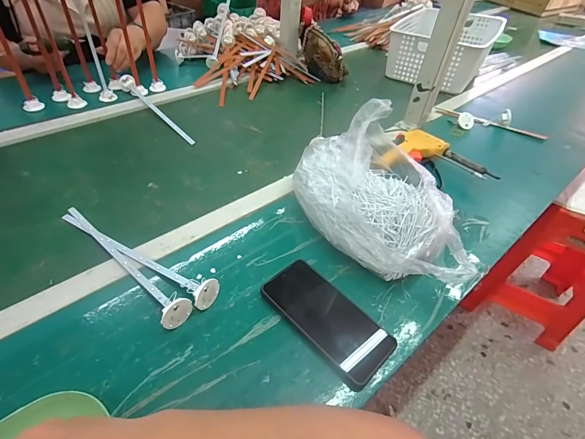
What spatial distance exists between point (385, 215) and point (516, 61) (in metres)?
1.172

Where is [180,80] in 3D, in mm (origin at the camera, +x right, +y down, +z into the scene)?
(-332, -411, 981)

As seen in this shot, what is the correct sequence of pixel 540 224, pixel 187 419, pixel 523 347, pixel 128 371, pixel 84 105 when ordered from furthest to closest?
pixel 523 347 → pixel 540 224 → pixel 84 105 → pixel 128 371 → pixel 187 419

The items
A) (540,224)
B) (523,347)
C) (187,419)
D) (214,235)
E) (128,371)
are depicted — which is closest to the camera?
(187,419)

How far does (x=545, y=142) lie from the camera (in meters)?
0.796

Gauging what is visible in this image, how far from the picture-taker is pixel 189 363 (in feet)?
1.164

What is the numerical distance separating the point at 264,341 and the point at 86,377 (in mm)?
190

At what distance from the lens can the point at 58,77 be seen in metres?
0.746

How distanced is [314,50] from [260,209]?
2.006ft

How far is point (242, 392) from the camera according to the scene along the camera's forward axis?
34.2cm

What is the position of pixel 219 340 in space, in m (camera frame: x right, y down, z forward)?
(-0.085, 0.140, 0.376)

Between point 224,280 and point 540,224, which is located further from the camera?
point 540,224

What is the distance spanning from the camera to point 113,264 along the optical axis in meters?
0.438

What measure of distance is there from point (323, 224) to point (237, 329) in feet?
0.623

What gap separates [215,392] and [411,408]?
0.946 m

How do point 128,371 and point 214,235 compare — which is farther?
point 214,235

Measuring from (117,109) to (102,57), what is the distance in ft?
0.443

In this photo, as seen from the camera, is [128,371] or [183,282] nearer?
[128,371]

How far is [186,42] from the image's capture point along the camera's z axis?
99.3 centimetres

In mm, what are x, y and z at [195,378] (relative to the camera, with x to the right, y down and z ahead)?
(-103, 170, 345)

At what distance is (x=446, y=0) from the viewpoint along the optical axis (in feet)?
2.087

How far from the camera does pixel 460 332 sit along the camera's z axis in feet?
4.168

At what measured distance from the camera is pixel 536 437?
3.358 ft
